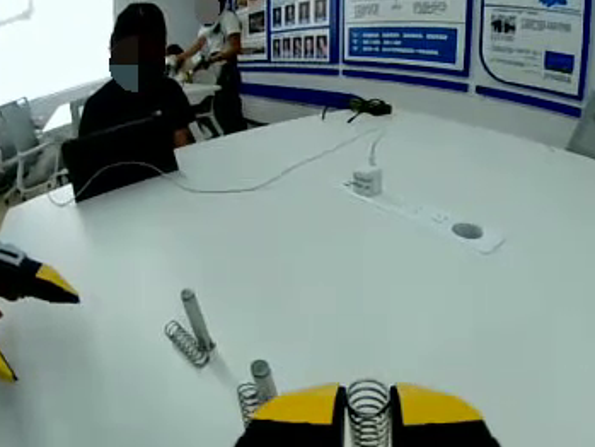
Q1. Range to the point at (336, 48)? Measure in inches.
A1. 112.5 in.

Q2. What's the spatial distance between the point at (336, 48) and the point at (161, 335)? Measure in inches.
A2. 120.2 in.

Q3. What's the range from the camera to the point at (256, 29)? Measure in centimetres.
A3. 376.4 cm.

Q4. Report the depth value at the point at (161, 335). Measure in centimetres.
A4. 29.9 cm.

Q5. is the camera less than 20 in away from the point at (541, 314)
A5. Yes.

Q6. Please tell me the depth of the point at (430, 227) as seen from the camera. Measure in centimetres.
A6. 42.8 cm.

